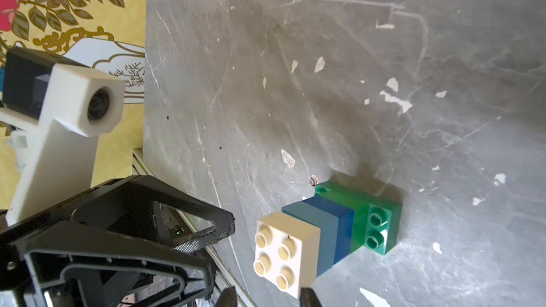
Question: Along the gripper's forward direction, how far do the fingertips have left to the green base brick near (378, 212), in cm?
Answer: The green base brick near (378, 212) is 8.0 centimetres ahead.

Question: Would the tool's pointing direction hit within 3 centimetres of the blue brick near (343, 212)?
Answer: No

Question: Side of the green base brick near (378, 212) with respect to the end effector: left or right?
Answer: Easy: right.

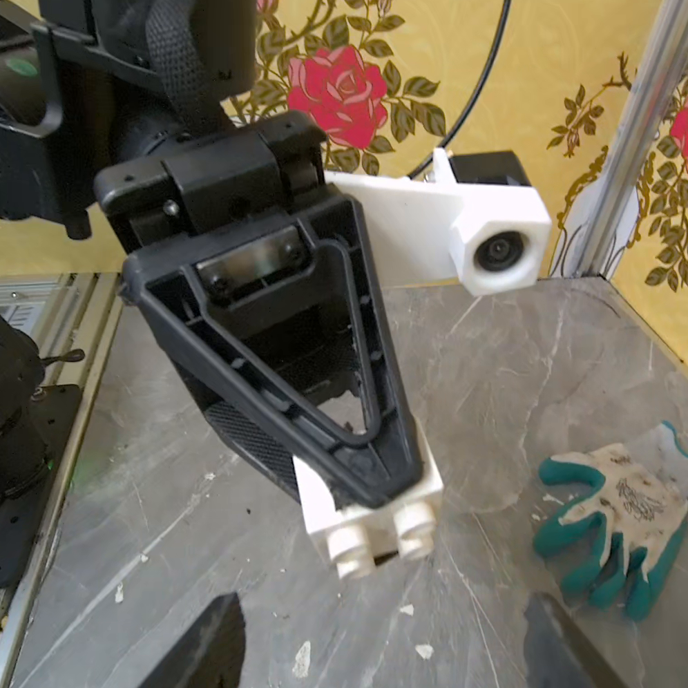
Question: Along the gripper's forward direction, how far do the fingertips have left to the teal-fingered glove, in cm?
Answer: The teal-fingered glove is 26.1 centimetres ahead.

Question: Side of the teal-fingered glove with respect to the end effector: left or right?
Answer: Easy: right.

